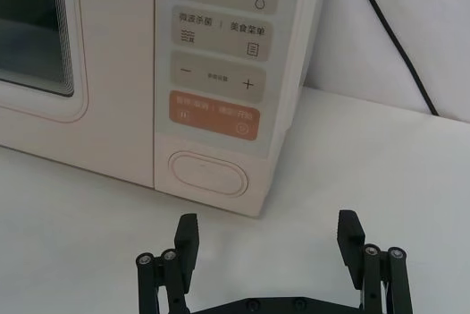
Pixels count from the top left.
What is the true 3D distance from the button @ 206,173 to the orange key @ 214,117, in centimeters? 4.5 centimeters
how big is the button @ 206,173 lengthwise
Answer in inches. 2.2 inches
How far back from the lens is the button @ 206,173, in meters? 0.243 meters
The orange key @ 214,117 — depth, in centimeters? 22.1 centimeters
